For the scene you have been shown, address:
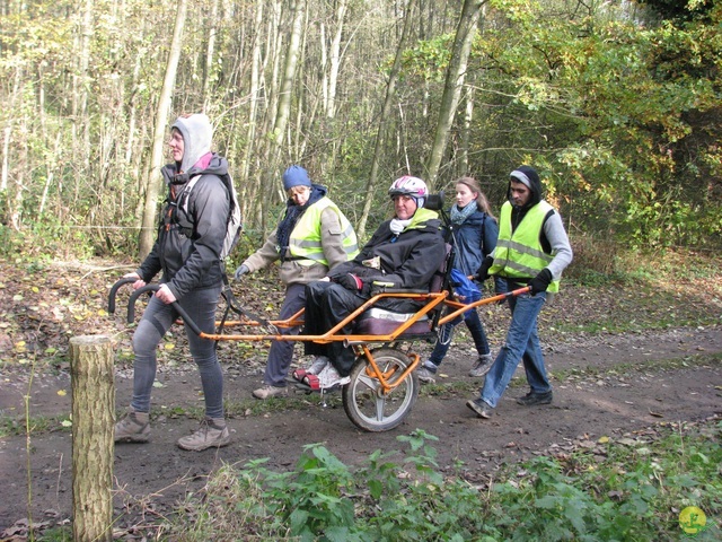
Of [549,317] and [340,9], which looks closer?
[549,317]

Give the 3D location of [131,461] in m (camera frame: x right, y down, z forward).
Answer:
(-1.61, 1.33, 4.68)

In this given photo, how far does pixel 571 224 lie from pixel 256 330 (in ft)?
35.7

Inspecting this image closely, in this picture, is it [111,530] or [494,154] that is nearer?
[111,530]

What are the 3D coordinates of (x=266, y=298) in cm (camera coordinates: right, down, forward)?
(-146, 43, 1034)

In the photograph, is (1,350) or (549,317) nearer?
(1,350)

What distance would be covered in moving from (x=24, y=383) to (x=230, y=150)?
716cm

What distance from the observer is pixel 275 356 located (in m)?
6.31

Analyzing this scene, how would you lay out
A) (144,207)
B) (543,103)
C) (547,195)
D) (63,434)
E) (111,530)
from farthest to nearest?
(547,195), (543,103), (144,207), (63,434), (111,530)

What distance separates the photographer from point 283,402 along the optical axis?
6.14 m

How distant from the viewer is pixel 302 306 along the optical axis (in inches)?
240

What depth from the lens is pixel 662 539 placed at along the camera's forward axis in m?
3.89

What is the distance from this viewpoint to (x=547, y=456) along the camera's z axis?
17.5 feet

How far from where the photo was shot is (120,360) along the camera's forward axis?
23.2 ft

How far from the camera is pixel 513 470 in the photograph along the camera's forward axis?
198 inches

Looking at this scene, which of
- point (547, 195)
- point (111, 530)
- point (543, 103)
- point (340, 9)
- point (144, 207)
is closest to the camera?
point (111, 530)

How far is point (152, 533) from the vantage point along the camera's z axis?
3.59 meters

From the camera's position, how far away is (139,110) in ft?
38.6

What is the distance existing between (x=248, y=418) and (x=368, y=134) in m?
9.61

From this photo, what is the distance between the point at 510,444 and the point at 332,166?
7673 millimetres

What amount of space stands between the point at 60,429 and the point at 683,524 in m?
4.31

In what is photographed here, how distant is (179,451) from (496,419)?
9.54 ft

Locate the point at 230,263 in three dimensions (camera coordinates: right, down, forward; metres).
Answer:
(-2.17, -0.12, 11.10)
